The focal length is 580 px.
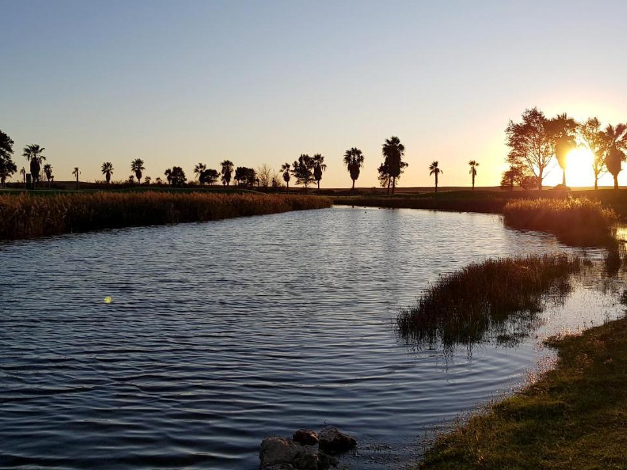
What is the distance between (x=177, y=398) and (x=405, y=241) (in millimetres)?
30713

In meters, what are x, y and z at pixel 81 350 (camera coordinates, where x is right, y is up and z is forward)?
(-4.62, -2.32, 11.91)

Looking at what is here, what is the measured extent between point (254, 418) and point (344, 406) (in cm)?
137

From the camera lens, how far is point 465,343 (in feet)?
41.0

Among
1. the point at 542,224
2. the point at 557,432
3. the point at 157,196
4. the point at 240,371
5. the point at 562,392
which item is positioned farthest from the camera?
the point at 157,196

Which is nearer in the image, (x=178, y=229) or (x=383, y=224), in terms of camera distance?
(x=178, y=229)

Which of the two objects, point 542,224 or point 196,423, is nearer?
point 196,423

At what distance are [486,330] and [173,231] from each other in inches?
1349

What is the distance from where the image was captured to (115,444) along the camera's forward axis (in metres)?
7.57

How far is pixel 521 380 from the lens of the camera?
9577 millimetres

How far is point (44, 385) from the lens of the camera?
9.88 m

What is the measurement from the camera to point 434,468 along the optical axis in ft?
21.0

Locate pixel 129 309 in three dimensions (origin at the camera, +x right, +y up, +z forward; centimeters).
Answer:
(-498, -202, 1612)

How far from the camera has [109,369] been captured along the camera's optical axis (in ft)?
35.2

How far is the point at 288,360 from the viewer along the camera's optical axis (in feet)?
36.8

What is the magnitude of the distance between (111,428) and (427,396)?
15.2 ft

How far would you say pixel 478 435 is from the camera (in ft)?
22.9

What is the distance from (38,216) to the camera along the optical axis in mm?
38012

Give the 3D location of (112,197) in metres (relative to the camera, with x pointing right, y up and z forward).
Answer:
(-16.80, 3.15, 49.84)

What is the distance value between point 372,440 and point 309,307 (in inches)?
363

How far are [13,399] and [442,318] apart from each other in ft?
29.5

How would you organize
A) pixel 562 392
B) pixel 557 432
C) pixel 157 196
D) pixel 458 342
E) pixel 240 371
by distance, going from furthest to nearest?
pixel 157 196, pixel 458 342, pixel 240 371, pixel 562 392, pixel 557 432

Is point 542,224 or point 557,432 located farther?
point 542,224
